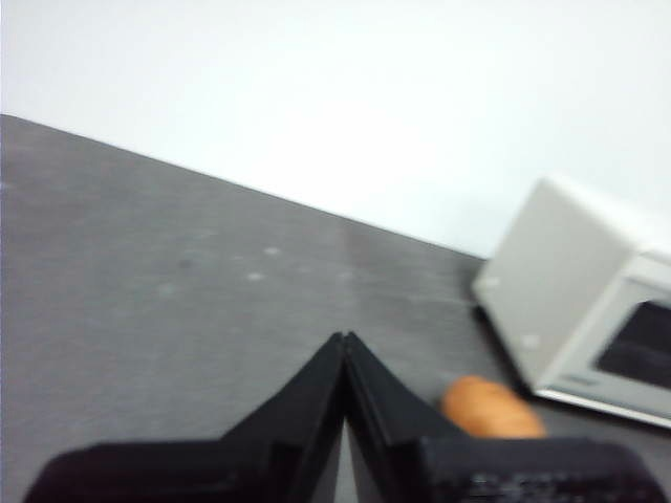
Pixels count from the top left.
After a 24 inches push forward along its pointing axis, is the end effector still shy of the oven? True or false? false
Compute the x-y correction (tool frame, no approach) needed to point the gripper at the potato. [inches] right 4.8; down 7.6
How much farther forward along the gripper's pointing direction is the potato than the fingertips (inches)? 8.7
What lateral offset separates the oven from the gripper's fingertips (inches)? right 9.0
